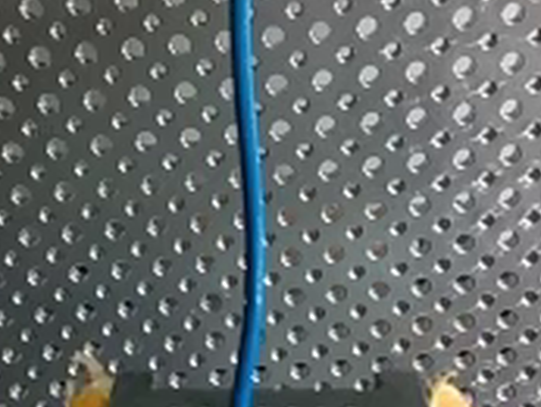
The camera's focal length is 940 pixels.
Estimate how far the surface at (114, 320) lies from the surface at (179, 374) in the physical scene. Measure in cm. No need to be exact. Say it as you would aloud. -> four centimetres
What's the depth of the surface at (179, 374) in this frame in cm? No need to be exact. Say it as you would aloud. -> forty-six centimetres
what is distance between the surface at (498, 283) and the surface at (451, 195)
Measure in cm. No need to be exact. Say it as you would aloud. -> five centimetres
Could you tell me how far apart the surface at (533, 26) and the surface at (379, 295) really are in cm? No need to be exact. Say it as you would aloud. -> fourteen centimetres
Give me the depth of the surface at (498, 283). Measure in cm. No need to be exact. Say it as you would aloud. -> forty-four centimetres
